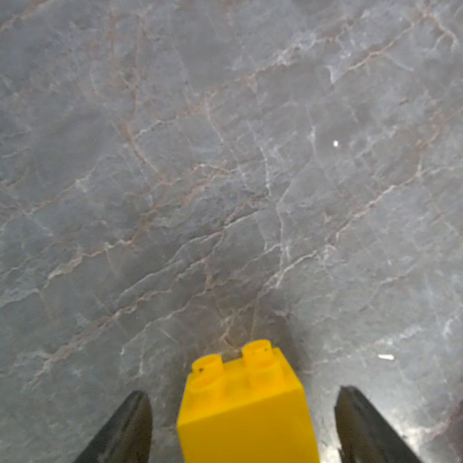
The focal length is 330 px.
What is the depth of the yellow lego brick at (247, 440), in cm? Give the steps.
Actual span ≈ 3.2 cm
Edge pixels: (183, 455), (312, 425)
Span in the image = √((312 − 183)² + (455 − 425)²) = 132 px
Depth = focal length × actual span / span in the image = 330 × 3.2 / 132 = 8.0 cm
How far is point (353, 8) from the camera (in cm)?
11.9
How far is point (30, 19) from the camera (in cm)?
11.0
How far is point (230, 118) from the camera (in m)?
0.114
